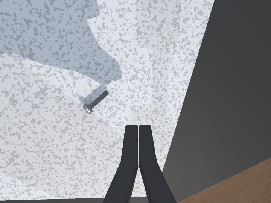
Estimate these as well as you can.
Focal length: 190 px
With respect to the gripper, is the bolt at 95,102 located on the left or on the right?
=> left
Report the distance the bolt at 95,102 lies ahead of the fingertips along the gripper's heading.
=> roughly 0.028 meters
